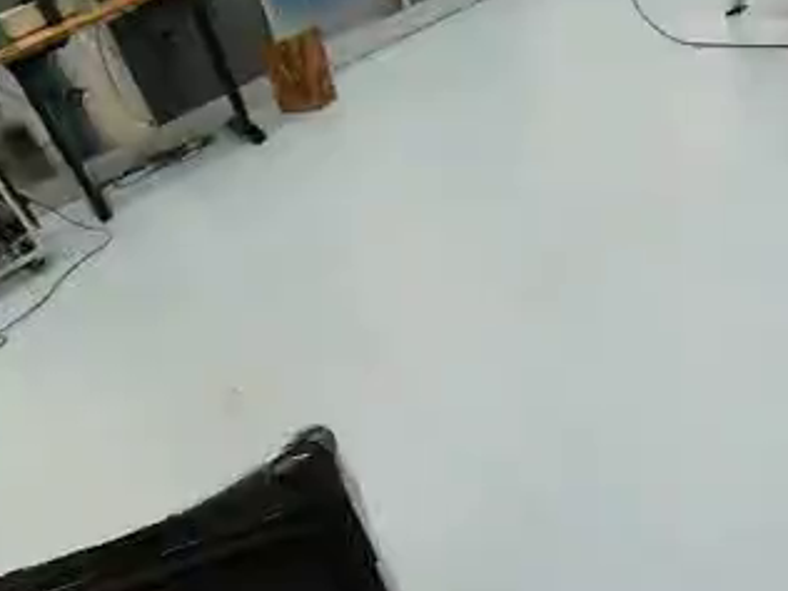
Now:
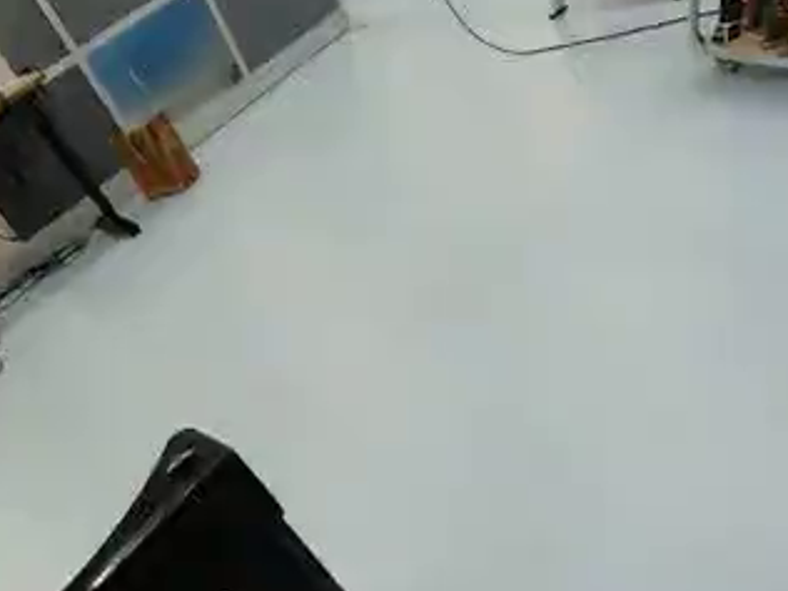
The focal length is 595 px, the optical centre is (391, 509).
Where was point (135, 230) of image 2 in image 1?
[262, 138]
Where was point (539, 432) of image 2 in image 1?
[577, 414]
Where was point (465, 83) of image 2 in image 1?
[619, 62]
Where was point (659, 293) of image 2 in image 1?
[736, 311]
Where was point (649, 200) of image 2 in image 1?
[759, 219]
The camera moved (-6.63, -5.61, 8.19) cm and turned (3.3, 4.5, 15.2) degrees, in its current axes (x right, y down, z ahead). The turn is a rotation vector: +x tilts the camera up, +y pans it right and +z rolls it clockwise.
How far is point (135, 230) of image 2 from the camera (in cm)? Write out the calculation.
Match in image 1: (262, 138)
Lens distortion: small
Without the rotation = (262, 138) rotated by (-3.3, -4.5, -15.2) degrees = (129, 227)
Shift in x = 129 - 135 = -6 px, too small to triangulate
Estimated depth: about 300.2 cm
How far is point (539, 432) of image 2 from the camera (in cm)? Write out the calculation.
Match in image 1: (577, 414)
Lens distortion: small
Without the rotation = (577, 414) rotated by (-3.3, -4.5, -15.2) degrees = (500, 412)
Shift in x = 500 - 539 = -39 px
Pixels from centre = 500 - 391 = 109 px
Depth = (focal length * move right - pixels from centre * move ahead) / shift = (595 * (-6.63) - 109 * 8.19) / (-39) = (-3944.85 - 892.71) / (-39) = -4837.56 / (-39) = 124.0 cm
